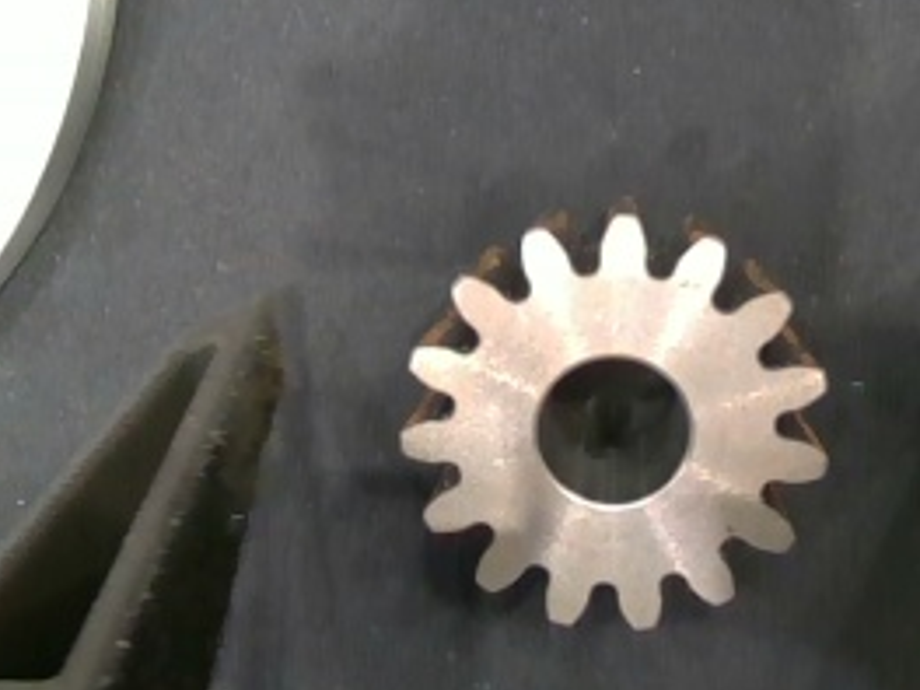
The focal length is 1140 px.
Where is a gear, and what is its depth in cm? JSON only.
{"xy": [610, 439], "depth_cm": 13.8}
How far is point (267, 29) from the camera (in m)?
0.13
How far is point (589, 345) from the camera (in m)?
0.12
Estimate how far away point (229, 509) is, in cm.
11.4
